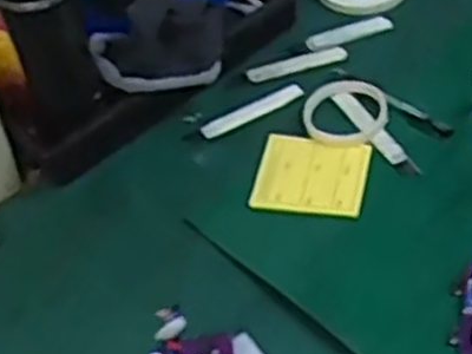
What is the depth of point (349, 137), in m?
0.966
